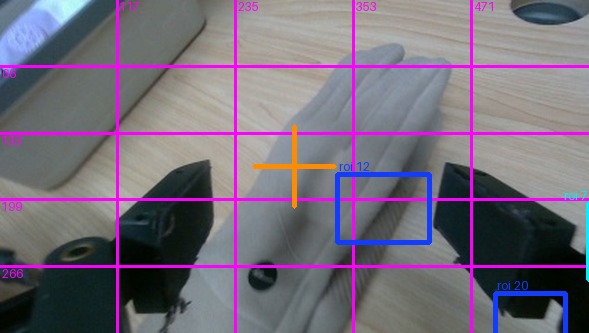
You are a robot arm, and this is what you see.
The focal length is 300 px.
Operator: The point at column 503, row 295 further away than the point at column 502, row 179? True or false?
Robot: false
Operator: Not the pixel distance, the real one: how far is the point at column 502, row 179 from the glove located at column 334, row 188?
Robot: about 9.6 cm
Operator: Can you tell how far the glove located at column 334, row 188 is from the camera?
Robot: about 16.3 cm
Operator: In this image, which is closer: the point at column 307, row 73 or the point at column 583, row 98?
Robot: the point at column 583, row 98
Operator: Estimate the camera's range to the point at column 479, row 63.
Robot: about 21.3 cm
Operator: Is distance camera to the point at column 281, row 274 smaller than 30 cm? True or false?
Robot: true
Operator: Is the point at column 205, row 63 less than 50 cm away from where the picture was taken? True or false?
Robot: true
